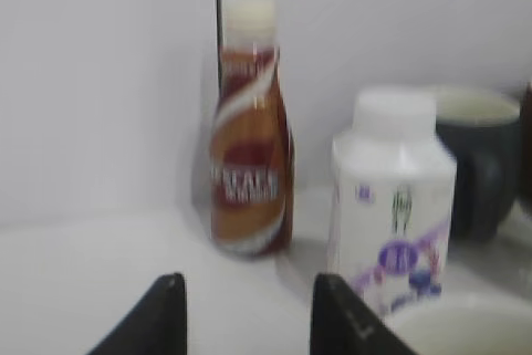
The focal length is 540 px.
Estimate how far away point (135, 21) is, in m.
0.373
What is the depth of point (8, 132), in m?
0.379
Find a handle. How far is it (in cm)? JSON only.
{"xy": [487, 174], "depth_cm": 33.1}
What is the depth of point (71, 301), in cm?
32.6
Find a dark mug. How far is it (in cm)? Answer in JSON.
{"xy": [494, 149], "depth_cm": 34.9}
